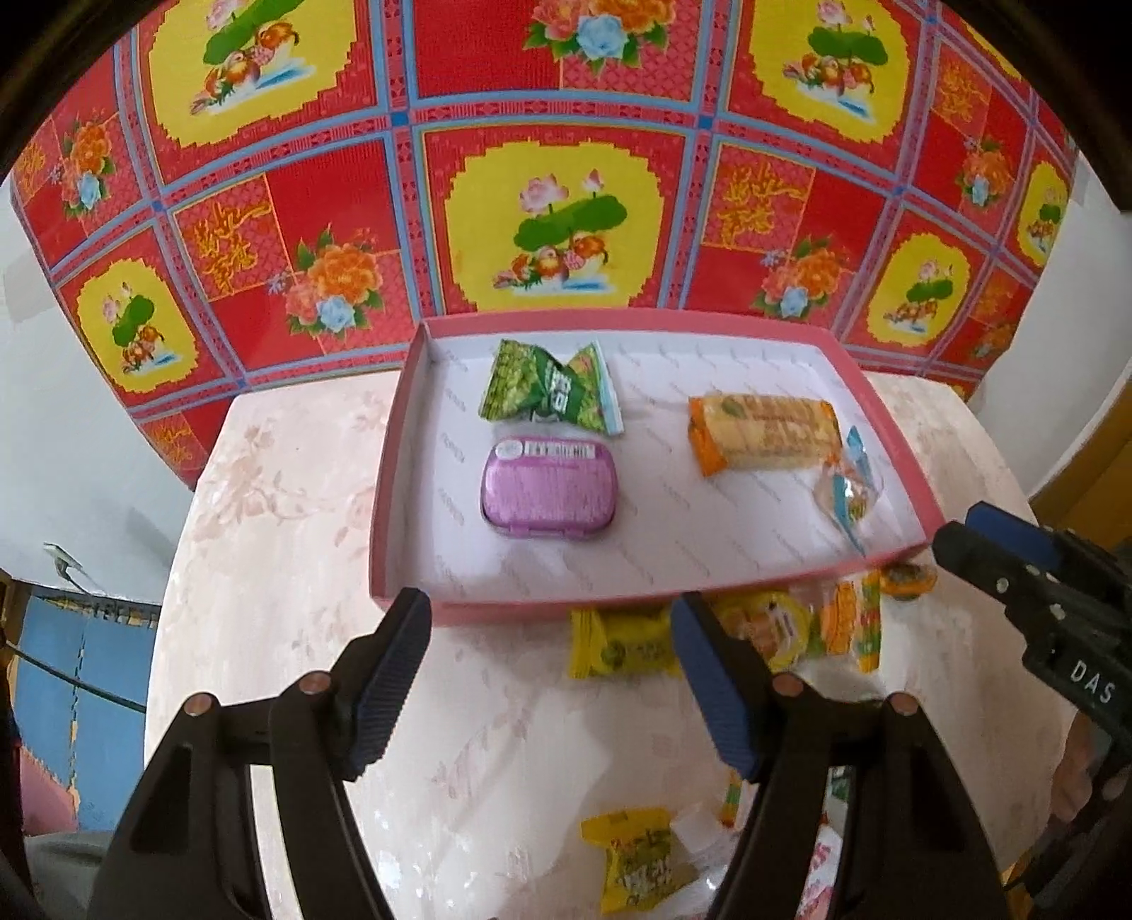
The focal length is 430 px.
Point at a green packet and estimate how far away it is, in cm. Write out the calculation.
Pixel: (545, 390)
Edges: (489, 376), (613, 390)
Apparent size = sqrt((613 - 489)^2 + (390 - 376)^2) = 125 px
Actual size: about 6.5 cm
Distance = focal length * actual size / apparent size = 430 * 6.5 / 125 = 22.4 cm
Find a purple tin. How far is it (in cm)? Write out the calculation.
Pixel: (547, 485)
Edges: (481, 484), (618, 489)
Apparent size = sqrt((618 - 481)^2 + (489 - 484)^2) = 137 px
Actual size: about 5.9 cm
Distance = focal length * actual size / apparent size = 430 * 5.9 / 137 = 18.5 cm
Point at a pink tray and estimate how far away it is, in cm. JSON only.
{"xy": [397, 453], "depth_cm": 19.2}
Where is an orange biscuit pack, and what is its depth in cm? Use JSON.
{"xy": [768, 432], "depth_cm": 20.2}
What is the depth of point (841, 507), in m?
0.174
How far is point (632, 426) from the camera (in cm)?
23.1
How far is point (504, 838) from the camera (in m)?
0.117
